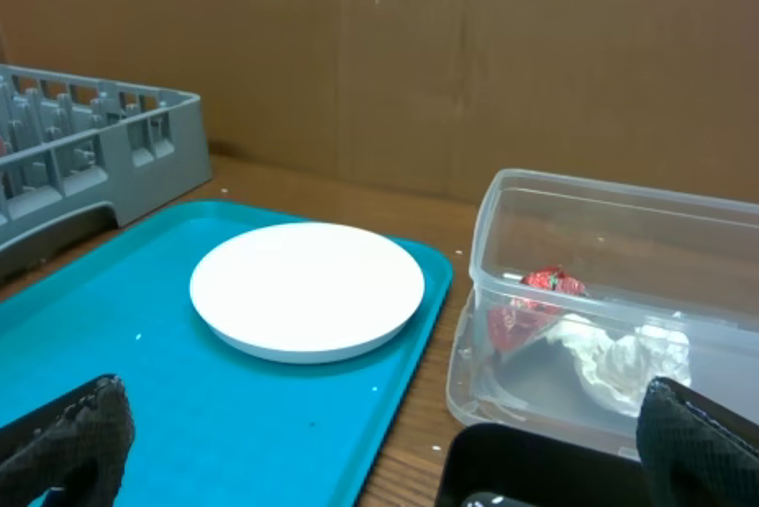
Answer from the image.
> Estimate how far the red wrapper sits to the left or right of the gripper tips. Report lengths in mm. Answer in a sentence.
The arm's lateral step to align the jaws with the red wrapper is 78 millimeters to the right.
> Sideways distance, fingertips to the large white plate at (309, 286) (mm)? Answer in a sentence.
Taken left-right from the claw, the large white plate is located 63 millimeters to the left.
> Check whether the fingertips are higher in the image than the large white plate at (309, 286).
No.
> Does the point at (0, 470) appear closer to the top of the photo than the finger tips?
No.
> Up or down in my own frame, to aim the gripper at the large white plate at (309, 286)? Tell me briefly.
It's down in the gripper's frame.
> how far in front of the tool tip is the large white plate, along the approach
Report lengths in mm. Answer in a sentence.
Measured along the approach axis, the fingertips are short of the large white plate by 307 millimeters.
